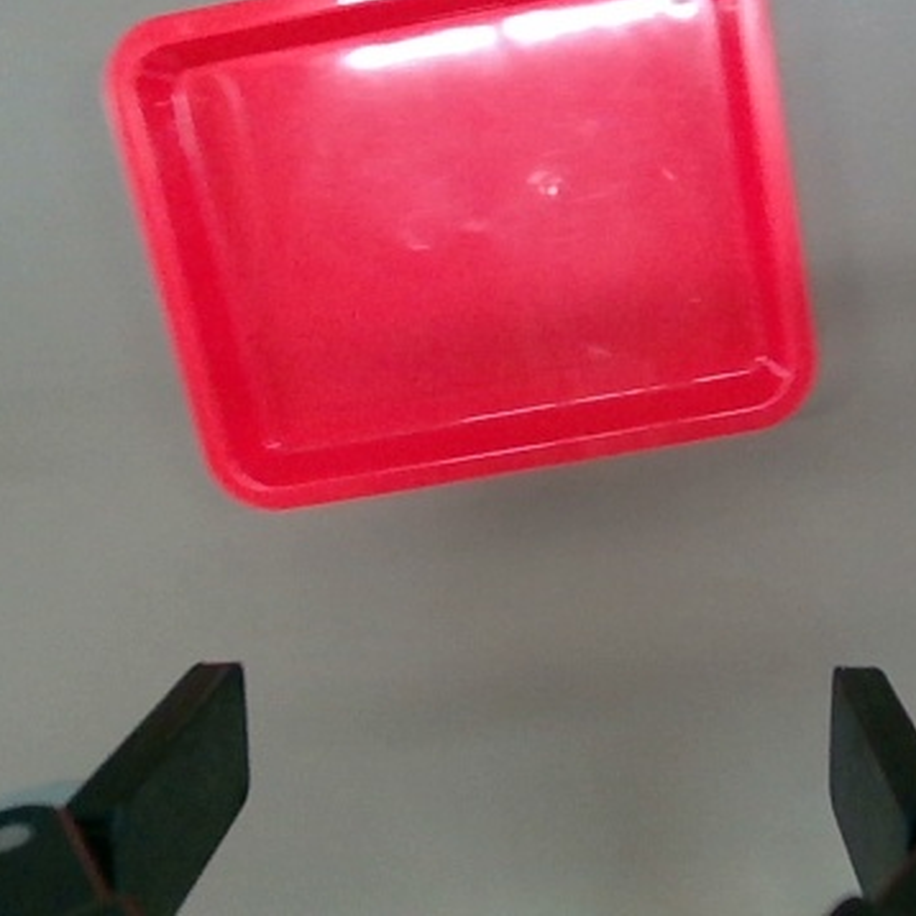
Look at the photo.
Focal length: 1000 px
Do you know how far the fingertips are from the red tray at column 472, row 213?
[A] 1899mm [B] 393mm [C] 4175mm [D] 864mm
B
